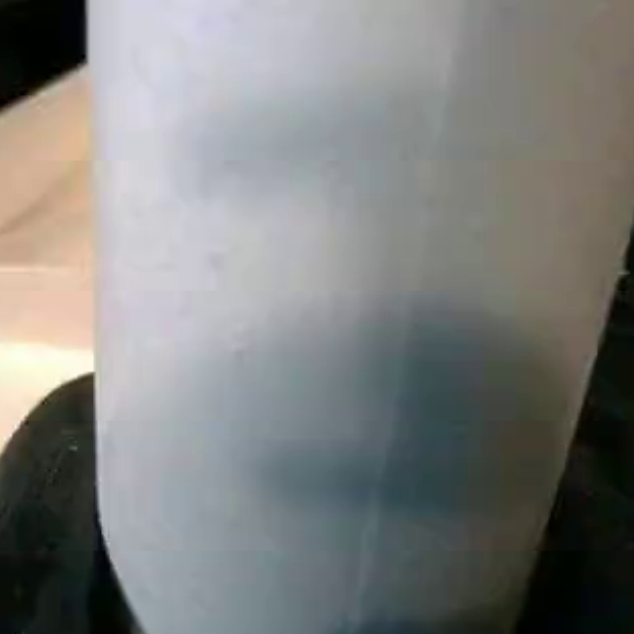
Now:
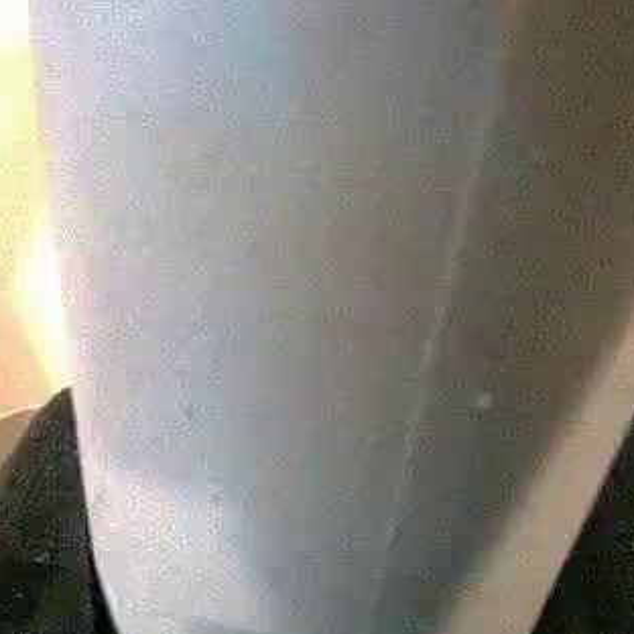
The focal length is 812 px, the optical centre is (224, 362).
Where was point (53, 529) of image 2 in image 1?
on the gripper
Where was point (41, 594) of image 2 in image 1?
on the gripper
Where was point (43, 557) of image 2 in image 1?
on the gripper
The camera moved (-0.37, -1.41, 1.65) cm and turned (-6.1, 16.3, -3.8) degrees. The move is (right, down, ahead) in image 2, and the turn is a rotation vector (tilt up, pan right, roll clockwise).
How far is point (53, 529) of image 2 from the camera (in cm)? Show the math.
Same point in image 1: it moves with the camera, so can't triangulate
Depth ≈ 7.2 cm
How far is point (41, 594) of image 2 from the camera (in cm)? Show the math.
Same point in image 1: it moves with the camera, so can't triangulate
Depth ≈ 6.7 cm
